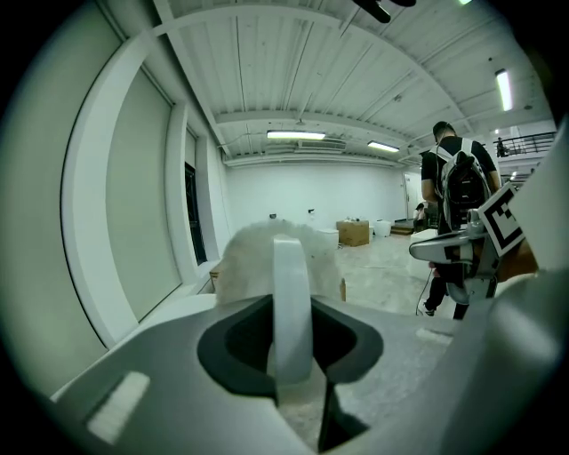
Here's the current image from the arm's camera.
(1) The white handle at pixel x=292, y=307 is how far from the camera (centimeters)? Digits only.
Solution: 8.7
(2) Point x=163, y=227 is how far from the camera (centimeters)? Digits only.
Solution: 102.6
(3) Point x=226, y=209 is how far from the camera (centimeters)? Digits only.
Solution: 274.7
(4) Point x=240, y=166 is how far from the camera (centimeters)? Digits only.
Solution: 325.1
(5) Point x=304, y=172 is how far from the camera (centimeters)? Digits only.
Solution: 358.2
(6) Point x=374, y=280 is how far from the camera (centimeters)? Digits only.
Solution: 159.4
